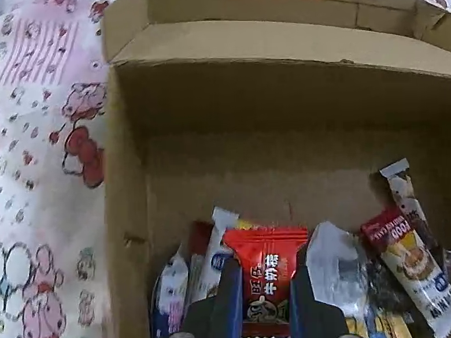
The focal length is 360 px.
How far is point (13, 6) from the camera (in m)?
0.342
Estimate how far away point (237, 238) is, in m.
0.125
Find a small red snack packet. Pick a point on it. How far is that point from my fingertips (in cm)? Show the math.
Where the fingertips would meet: pixel (262, 277), depth: about 13.1 cm
Small red snack packet: pixel (266, 253), depth: about 11.9 cm
Ahead = object depth - fingertip depth = 11.9 - 13.1 = -1.2 cm
Right of the fingertips: about 0.1 cm
Down from the fingertips: about -1.1 cm
Distance = sqrt(ahead^2 + right^2 + down^2) = sqrt((-1.2)^2 + 0.1^2 + (-1.1)^2) = 1.6 cm
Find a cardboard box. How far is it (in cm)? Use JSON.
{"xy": [259, 96], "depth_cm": 21.5}
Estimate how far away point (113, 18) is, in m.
0.171
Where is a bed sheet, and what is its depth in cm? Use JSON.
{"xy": [12, 274], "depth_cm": 22.7}
